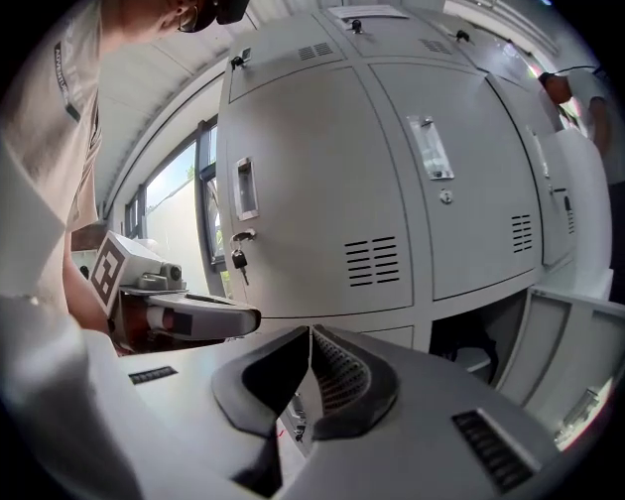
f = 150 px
[request] Compare the depth of the point at [214, 219] and the point at [307, 223]. Which is farther?
[reply] the point at [214, 219]
[request] Compare the depth of the point at [261, 262] and the point at [176, 238]. Which is farther?
[reply] the point at [176, 238]
[request] Compare the depth of the point at [358, 338] and the point at [276, 172]. Which is farther?
[reply] the point at [276, 172]
[request] Roughly how far is the point at [258, 270] from the key at [239, 260] in the actual scene?
[reply] about 3.6cm
[request] How far are the point at [307, 223] and the point at [276, 172] from each other?
[reply] about 9.5cm
